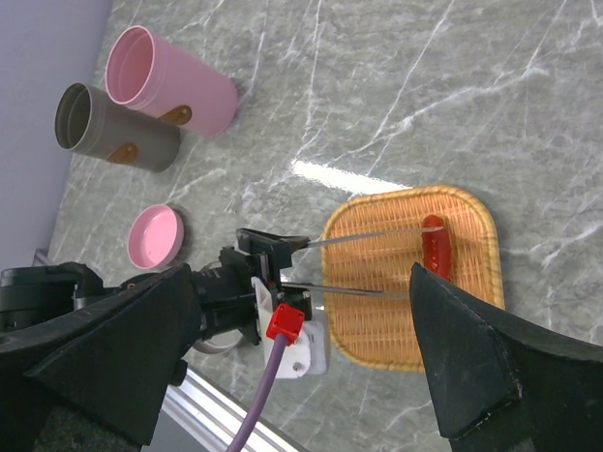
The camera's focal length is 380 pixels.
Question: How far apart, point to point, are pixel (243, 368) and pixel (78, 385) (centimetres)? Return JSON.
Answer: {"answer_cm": 50.6}

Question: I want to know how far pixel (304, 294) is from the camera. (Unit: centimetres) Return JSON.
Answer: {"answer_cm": 27.1}

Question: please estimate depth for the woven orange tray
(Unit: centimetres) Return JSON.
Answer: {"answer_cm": 43.2}

